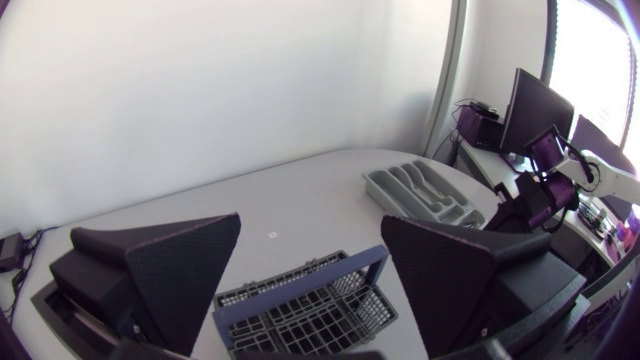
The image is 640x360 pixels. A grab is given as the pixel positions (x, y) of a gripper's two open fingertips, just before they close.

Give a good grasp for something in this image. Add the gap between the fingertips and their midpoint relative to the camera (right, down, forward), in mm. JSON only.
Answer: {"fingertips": [[328, 310], [335, 257]], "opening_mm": 72, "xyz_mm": [24, 134, 228]}

